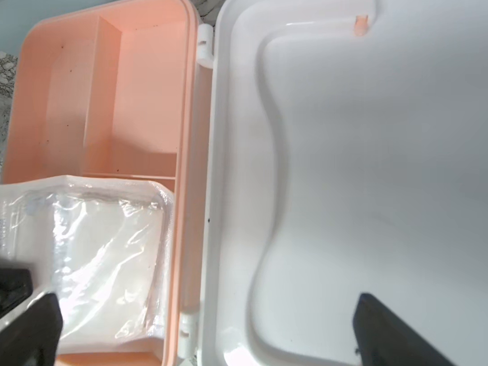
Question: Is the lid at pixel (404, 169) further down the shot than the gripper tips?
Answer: No.

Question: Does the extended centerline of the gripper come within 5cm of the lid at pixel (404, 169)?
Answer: No.

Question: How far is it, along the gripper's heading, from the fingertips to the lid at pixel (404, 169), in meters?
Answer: 0.074m.

